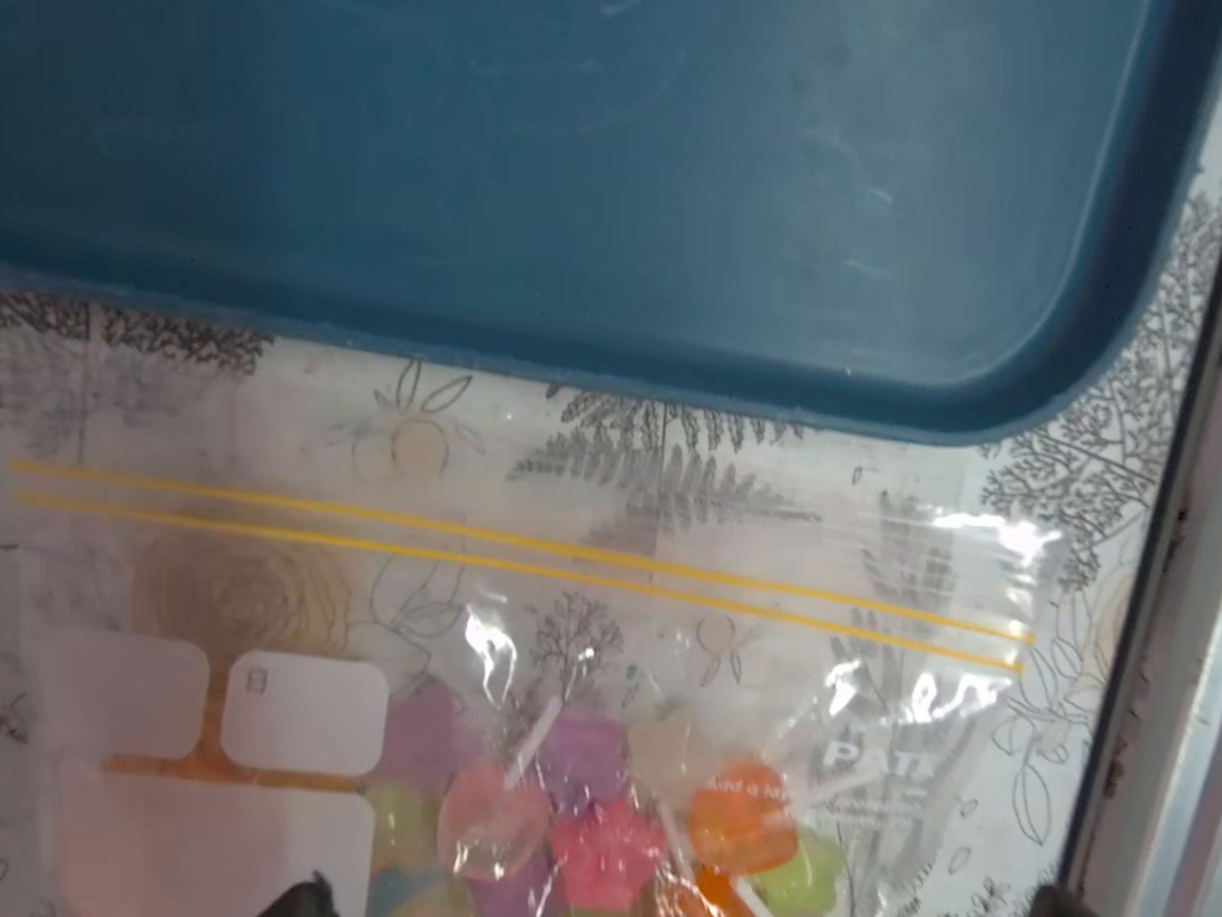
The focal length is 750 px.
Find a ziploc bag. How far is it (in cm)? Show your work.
Pixel: (606, 767)
Edges: (44, 794), (947, 815)
Span in the image = sqrt((947 - 44)**2 + (815 - 794)**2) = 903 px
True span ~ 18.5 cm
Depth = focal length * true span / span in the image = 750 * 18.5 / 903 = 15.4 cm
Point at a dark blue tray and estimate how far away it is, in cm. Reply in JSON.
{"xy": [710, 98], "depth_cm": 12.7}
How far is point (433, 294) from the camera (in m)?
0.129
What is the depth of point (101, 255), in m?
0.119
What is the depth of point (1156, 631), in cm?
16.6
